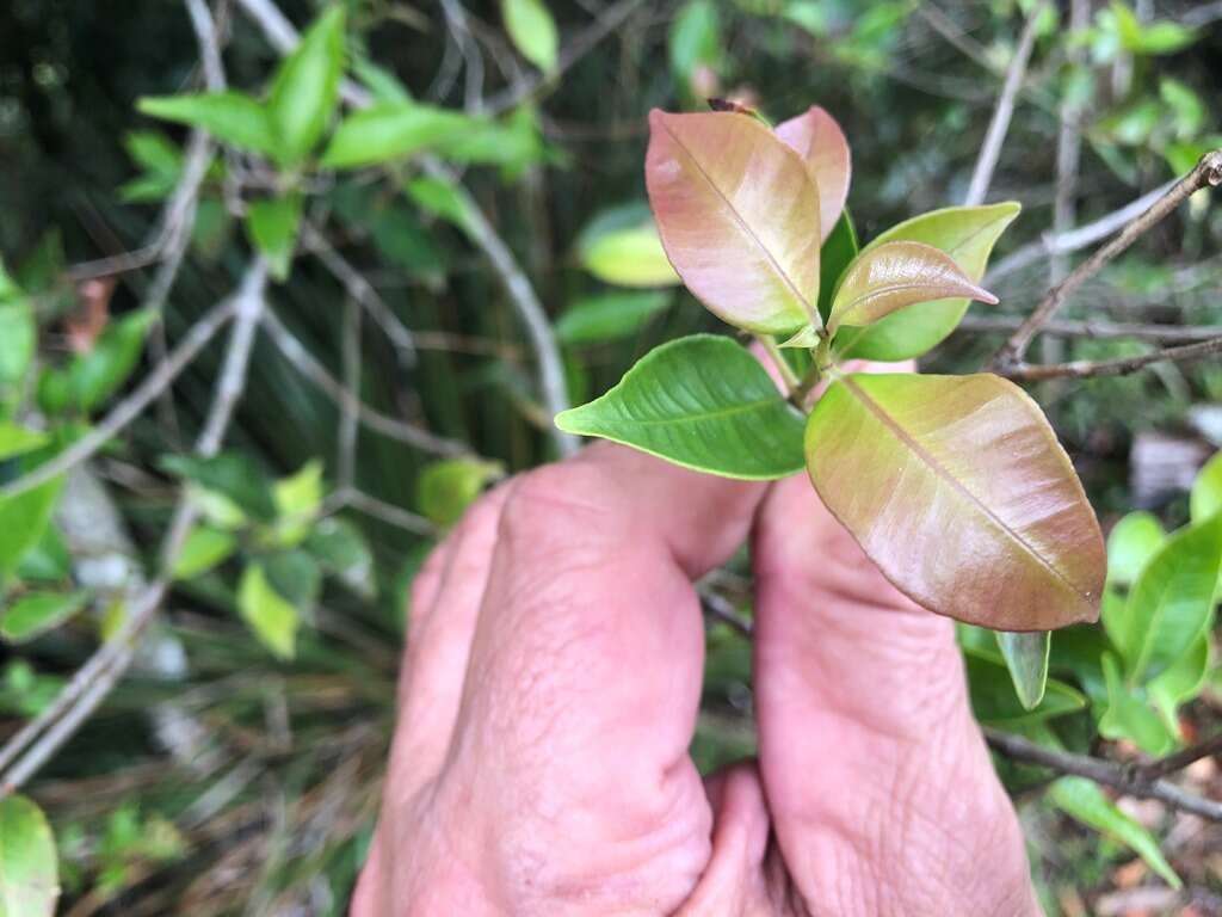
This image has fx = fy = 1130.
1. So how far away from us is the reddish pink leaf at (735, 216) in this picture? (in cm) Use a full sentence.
Measured from the camera, the reddish pink leaf at (735, 216) is 13.2 centimetres away.
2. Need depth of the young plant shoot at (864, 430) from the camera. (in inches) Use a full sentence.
From the viewpoint of this photo, the young plant shoot at (864, 430) is 5.1 inches away.
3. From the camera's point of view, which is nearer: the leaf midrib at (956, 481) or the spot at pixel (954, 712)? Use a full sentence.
Between the leaf midrib at (956, 481) and the spot at pixel (954, 712), the lens is nearest to the leaf midrib at (956, 481).
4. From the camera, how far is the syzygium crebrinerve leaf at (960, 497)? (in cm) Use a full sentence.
From the lens, the syzygium crebrinerve leaf at (960, 497) is about 12.0 centimetres away.
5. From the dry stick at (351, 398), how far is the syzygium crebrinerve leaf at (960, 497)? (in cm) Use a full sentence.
Going straight from the dry stick at (351, 398) to the syzygium crebrinerve leaf at (960, 497) covers 25.1 centimetres.
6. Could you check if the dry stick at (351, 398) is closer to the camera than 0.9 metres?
Yep
